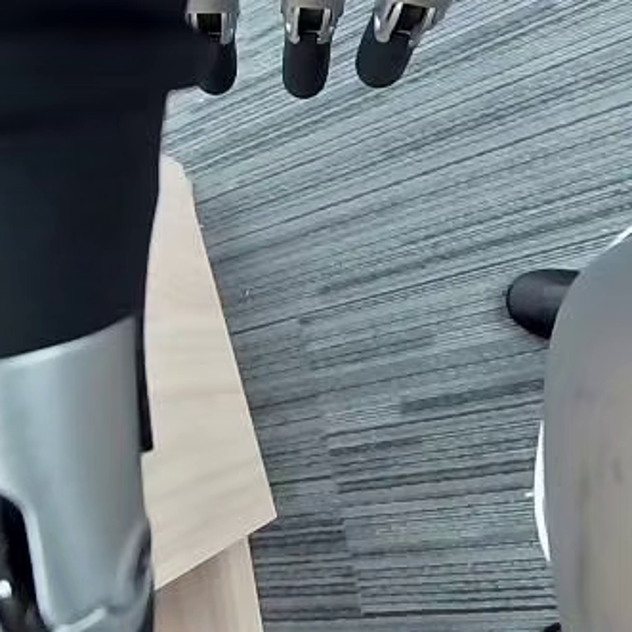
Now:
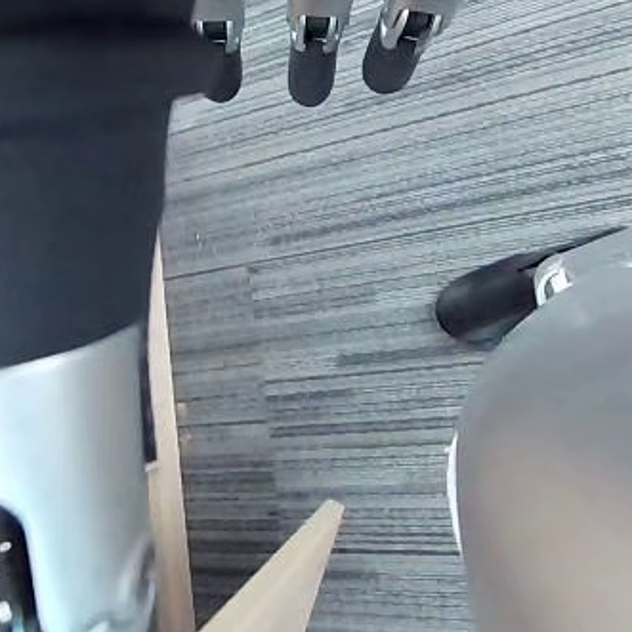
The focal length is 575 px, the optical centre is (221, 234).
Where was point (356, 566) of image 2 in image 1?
[442, 628]
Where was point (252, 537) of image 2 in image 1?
[328, 602]
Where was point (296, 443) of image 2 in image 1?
[366, 498]
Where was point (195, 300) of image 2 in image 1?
[249, 356]
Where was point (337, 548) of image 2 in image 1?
[421, 610]
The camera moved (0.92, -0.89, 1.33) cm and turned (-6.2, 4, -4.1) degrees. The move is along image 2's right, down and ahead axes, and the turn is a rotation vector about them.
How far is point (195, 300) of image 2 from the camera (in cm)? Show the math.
Match in image 1: (249, 356)
Lens distortion: small
Corrected for the turn = (249, 356) rotated by (6.2, -4, 4.1) degrees = (202, 292)
Shift in y = 292 − 300 = -8 px, too small to triangulate
Estimated depth ≈ 69.2 cm
